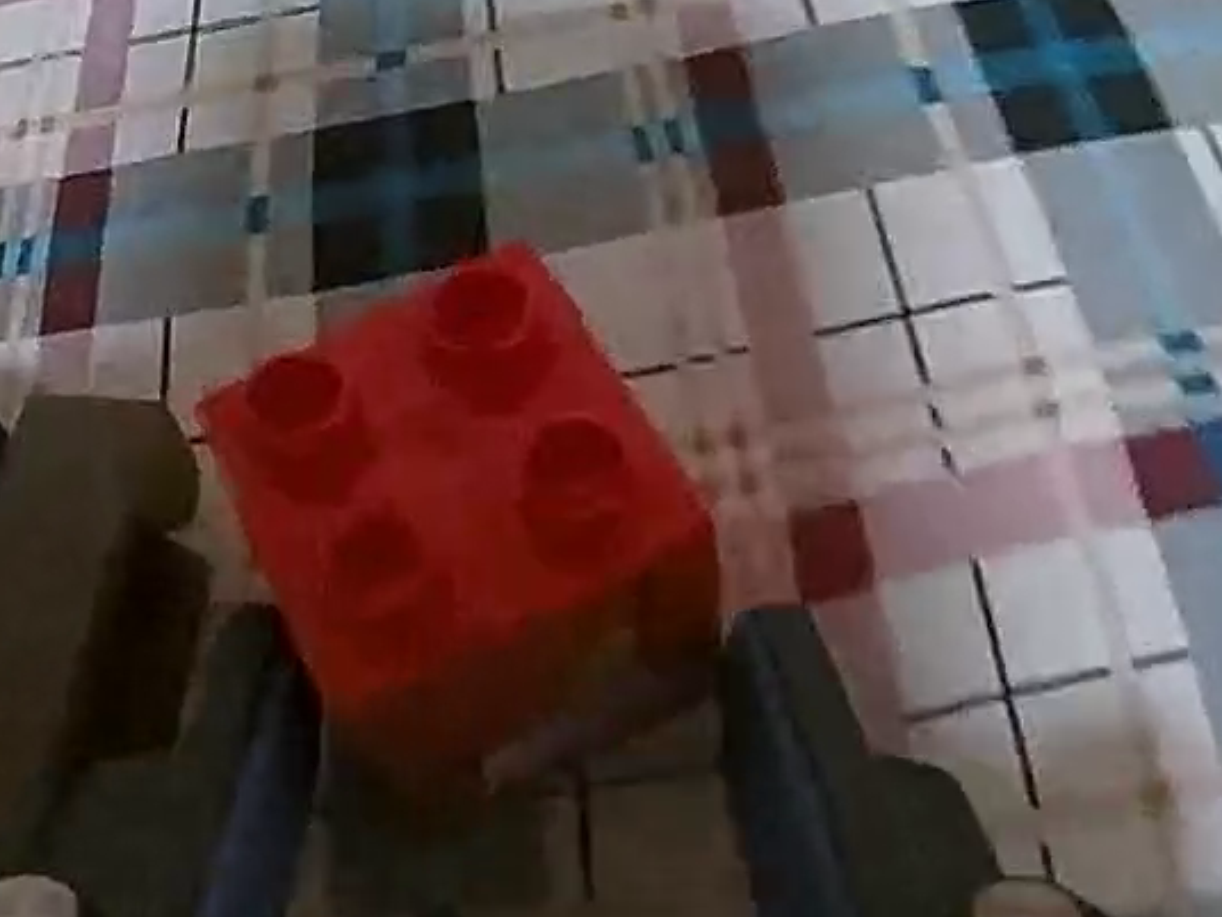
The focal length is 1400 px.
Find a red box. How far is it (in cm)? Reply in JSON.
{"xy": [463, 507], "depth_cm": 10.4}
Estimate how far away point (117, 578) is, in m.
0.121
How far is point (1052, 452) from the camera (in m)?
0.132
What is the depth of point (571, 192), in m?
0.162
